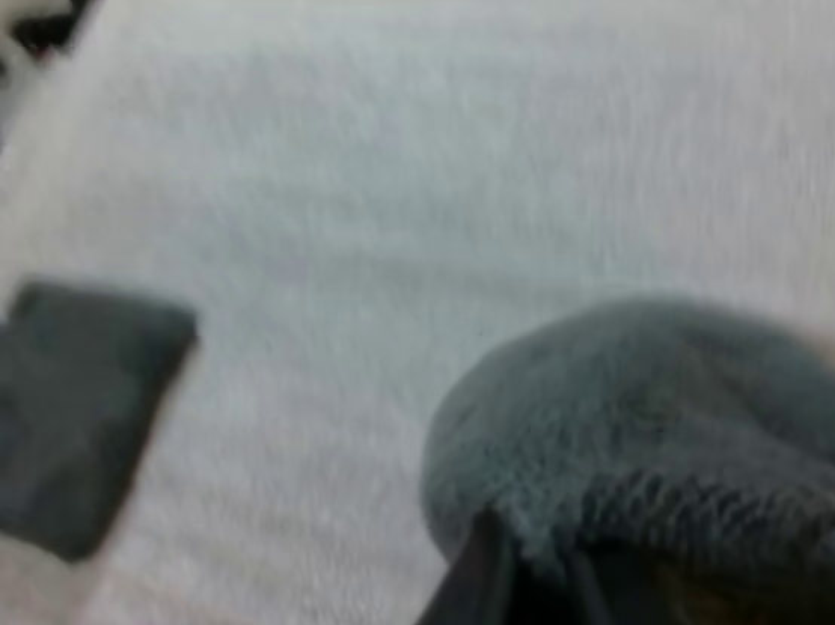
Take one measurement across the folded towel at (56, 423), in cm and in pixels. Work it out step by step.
True size ≈ 14.0 cm
Edge pixels: (9, 533), (114, 293)
Size in pixels = √((114 − 9)² + (533 − 293)²) = 262 px
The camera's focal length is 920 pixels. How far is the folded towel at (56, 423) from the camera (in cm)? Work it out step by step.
Depth = focal length × true size ÷ size in pixels = 920 × 14.0 ÷ 262 = 49.2 cm
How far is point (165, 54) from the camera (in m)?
0.61
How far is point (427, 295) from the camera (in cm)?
49.0
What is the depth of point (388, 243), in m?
0.51
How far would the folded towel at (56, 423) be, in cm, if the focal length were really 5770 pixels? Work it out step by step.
Depth = focal length × true size ÷ size in pixels = 5770 × 14.0 ÷ 262 = 308.3 cm
